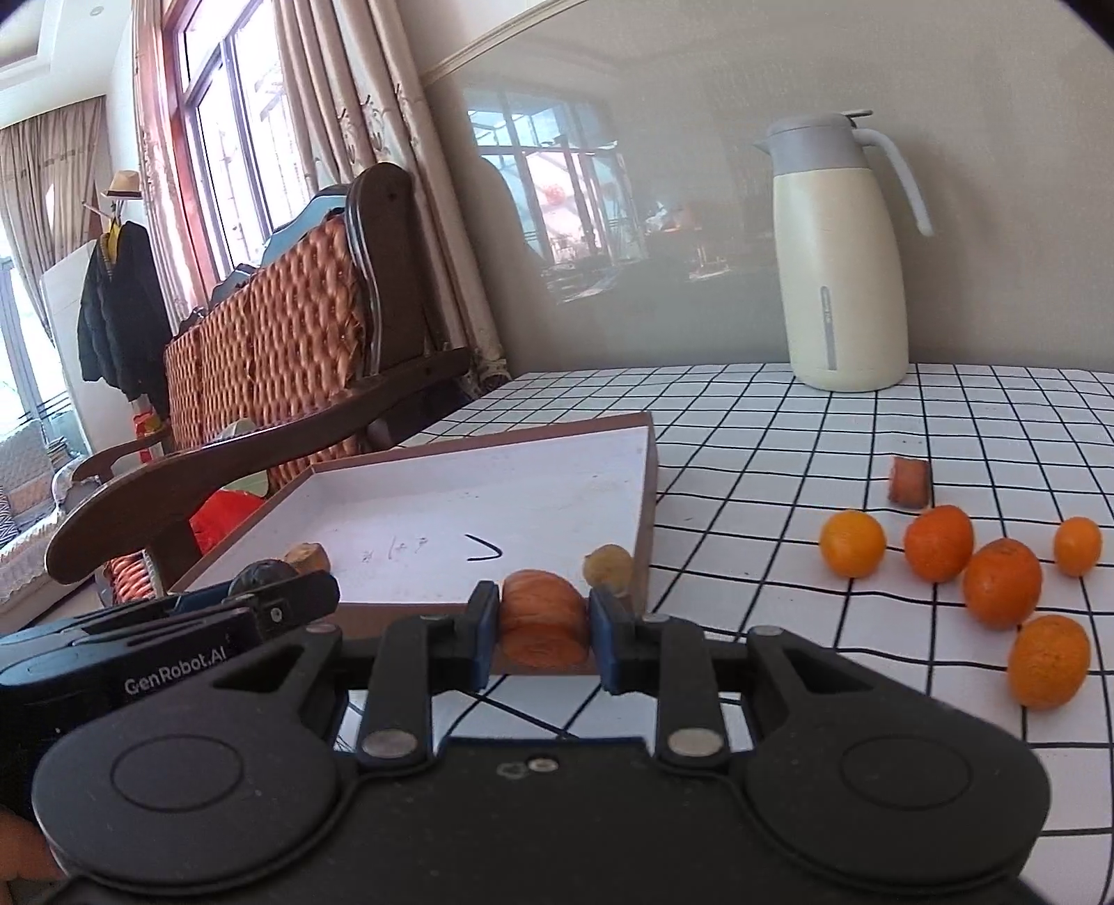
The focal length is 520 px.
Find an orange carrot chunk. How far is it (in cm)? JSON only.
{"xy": [542, 613], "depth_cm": 12.3}
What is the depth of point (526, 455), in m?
0.416
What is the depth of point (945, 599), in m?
0.189
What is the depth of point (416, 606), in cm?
22.6
